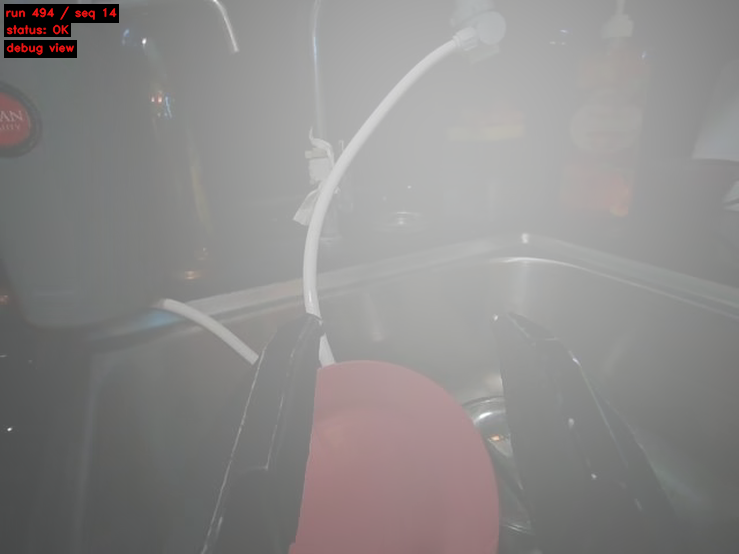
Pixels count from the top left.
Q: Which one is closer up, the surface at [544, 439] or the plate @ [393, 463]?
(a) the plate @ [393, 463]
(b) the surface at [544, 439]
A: (b)
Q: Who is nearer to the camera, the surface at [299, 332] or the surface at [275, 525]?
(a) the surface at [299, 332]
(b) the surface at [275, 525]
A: (b)
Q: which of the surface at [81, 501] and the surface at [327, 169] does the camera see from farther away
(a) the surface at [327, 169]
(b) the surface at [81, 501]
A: (a)
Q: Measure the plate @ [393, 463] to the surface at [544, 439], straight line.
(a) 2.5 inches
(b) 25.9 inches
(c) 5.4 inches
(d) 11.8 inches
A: (d)
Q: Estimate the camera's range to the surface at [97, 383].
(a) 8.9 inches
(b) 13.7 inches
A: (b)
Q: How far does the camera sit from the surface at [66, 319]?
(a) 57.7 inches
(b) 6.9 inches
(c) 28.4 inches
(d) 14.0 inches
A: (d)
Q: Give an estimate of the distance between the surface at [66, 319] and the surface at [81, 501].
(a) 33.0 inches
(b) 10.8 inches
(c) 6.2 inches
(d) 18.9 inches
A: (c)
